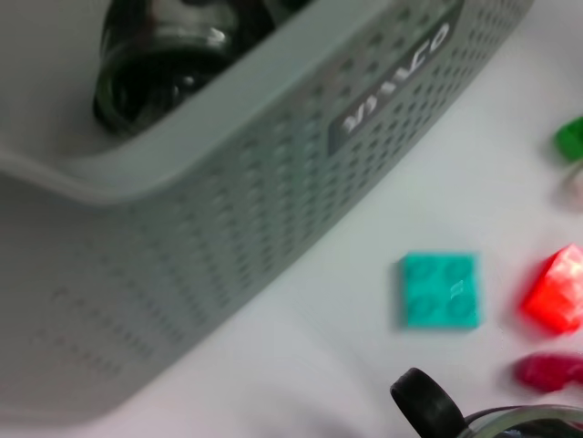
- What is the depth value of the point at (x=295, y=331)? A rough figure will do.
- 247 mm
- If I'm looking through this camera, how far away is the point at (x=483, y=296)? A rough figure will do.
- 252 mm
- Find which of the point at (x=495, y=99) and the teal block lies farther from the camera.
- the point at (x=495, y=99)
